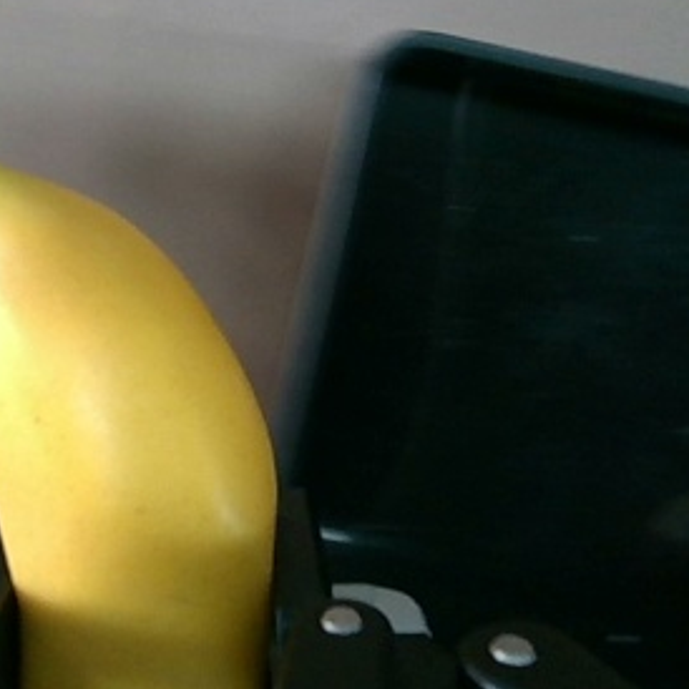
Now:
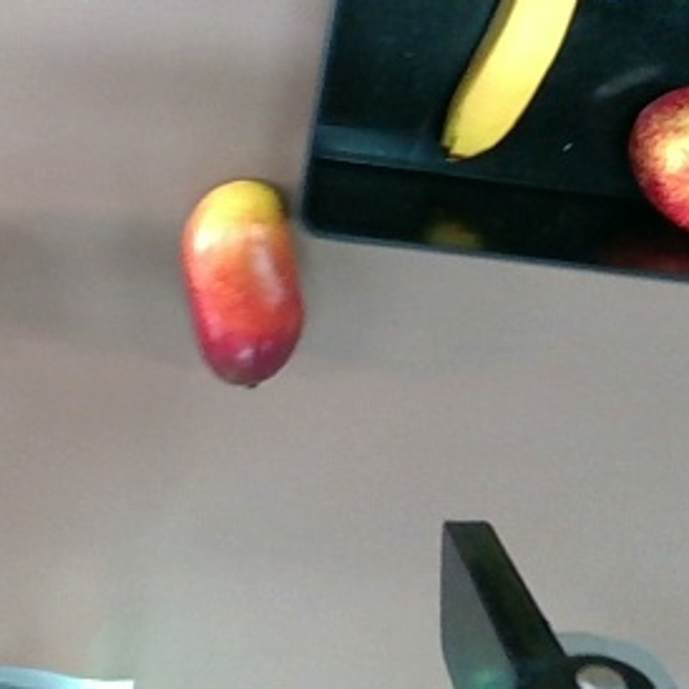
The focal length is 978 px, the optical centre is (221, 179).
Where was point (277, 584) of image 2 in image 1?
out of view
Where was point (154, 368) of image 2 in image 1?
out of view
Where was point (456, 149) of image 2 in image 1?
hidden
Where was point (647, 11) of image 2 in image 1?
out of view
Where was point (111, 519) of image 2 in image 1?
out of view
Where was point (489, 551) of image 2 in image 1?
on the gripper
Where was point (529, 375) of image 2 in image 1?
out of view
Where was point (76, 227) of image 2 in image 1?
out of view
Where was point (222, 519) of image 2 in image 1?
out of view
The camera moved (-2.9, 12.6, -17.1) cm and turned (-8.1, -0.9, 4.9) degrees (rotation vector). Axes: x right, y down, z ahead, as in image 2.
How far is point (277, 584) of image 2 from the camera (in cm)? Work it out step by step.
In image 1: out of view, so can't triangulate
Estimated depth ≈ 66.2 cm
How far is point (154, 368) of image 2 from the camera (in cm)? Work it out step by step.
In image 1: out of view, so can't triangulate
Estimated depth ≈ 61.0 cm
